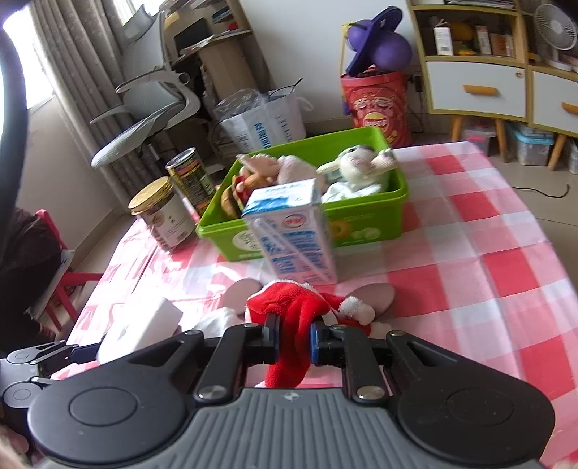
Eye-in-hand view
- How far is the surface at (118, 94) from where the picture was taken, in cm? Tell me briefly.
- The depth is 119.4 cm.
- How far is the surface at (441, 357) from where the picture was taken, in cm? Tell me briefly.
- The depth is 7.0 cm.
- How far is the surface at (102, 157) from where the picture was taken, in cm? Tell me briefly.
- The depth is 94.1 cm.
